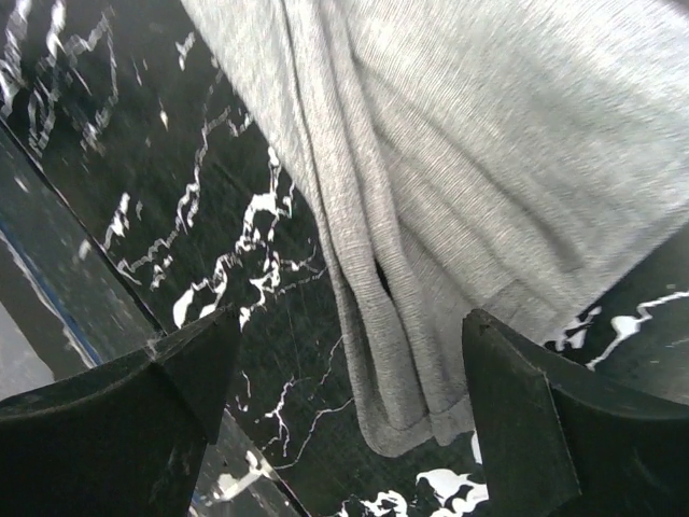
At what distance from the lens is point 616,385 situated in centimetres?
8.2

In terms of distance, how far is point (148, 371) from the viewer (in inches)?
3.71

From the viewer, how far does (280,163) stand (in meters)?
0.202

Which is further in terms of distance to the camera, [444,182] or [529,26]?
[444,182]

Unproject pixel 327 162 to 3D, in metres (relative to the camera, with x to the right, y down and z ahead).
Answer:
(-0.005, -0.033, 0.163)

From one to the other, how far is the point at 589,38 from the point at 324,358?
0.155 metres

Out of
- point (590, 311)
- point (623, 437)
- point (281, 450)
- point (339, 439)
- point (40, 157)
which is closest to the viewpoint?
point (623, 437)

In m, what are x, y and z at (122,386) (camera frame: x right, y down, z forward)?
(-0.040, 0.023, 0.086)

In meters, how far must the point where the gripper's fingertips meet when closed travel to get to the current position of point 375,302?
0.020

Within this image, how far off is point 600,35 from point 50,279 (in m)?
0.343

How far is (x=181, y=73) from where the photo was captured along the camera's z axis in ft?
0.731

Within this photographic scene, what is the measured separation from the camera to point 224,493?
26.8cm

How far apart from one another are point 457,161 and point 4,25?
0.979 feet

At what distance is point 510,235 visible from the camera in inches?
5.92

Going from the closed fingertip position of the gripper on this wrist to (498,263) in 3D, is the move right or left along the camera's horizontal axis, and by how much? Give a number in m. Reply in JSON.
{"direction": "right", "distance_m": 0.052}

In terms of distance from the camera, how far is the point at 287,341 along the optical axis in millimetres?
219

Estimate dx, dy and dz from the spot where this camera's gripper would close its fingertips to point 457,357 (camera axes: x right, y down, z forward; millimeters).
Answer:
(41, 18, 22)

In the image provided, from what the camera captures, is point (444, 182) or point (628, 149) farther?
point (444, 182)

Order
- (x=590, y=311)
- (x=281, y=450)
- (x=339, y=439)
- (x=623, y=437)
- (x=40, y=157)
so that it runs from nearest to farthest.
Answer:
(x=623, y=437) < (x=590, y=311) < (x=339, y=439) < (x=281, y=450) < (x=40, y=157)

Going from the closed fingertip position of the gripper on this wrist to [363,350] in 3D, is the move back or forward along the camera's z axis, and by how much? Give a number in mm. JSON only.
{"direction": "forward", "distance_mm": 34}

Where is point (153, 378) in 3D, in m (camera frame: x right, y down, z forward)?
(-0.037, 0.024, 0.094)

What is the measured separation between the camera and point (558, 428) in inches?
2.82

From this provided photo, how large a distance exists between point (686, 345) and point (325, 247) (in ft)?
0.400

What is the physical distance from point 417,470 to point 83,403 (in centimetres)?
15.3

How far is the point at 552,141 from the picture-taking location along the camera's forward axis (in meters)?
0.139

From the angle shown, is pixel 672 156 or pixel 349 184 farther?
pixel 349 184

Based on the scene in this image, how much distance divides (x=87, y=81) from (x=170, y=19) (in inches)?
2.88
